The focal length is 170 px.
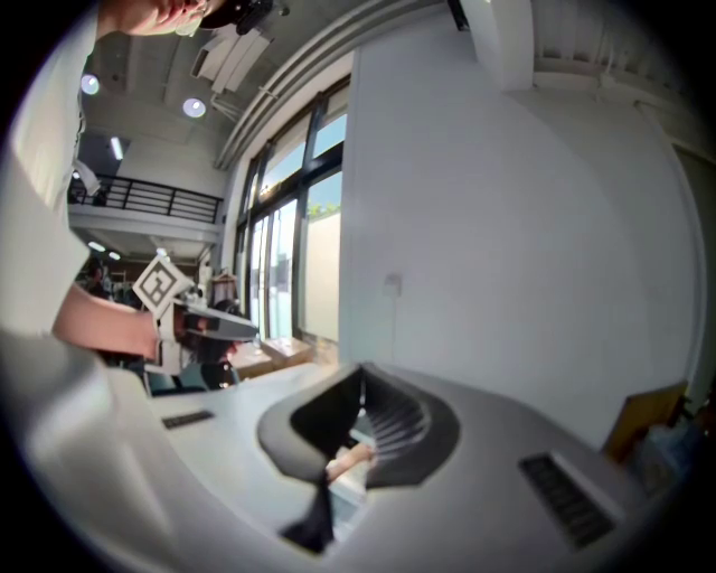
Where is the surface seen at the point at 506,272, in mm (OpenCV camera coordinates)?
(593, -38, 558)

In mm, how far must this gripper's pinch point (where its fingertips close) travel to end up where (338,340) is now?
959

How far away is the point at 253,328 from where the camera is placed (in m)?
0.221

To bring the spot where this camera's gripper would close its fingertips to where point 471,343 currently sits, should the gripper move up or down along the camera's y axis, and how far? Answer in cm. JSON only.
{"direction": "down", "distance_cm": 20.9}

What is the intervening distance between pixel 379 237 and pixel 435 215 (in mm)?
316

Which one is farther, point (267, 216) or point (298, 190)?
point (267, 216)

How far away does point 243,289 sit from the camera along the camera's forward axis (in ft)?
9.364

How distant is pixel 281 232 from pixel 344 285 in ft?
5.478

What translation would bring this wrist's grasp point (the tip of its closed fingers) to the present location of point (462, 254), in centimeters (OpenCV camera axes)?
(45.5, -17.2, 55.9)

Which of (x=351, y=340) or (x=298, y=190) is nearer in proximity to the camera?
(x=351, y=340)

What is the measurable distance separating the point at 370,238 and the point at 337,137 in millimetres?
1628

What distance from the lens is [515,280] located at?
0.536 meters

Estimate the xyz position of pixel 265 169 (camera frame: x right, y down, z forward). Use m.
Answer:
(-2.029, -2.420, 2.956)

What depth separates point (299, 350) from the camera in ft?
4.317

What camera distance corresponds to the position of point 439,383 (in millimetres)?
685

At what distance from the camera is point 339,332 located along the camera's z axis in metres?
1.007

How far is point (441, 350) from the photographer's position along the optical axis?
27.46 inches

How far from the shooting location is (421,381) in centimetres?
73.6

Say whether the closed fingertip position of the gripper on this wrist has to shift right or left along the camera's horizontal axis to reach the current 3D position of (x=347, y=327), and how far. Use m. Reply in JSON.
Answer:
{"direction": "left", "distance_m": 0.069}

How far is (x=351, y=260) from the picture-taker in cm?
101.2

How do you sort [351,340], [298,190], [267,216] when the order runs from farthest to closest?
[267,216] > [298,190] > [351,340]

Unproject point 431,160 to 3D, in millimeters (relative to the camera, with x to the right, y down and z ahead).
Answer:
(376, -641, 739)

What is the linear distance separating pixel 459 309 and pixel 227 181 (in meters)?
6.313

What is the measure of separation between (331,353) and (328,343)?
10.3 cm

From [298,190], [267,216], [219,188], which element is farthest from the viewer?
[219,188]

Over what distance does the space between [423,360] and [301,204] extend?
1984mm

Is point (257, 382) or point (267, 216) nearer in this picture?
point (257, 382)
